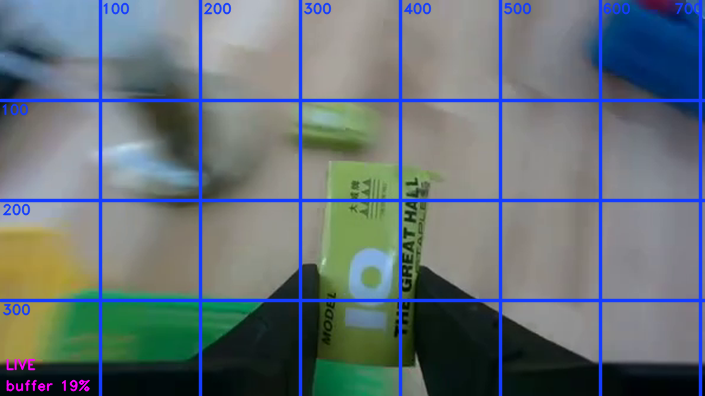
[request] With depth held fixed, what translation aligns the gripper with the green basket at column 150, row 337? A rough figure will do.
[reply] left by 11 cm, down by 8 cm
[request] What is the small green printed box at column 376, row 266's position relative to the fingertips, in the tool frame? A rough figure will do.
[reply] right by 0 cm, up by 1 cm, back by 1 cm
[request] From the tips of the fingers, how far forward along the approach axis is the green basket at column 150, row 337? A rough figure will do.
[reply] 7 cm
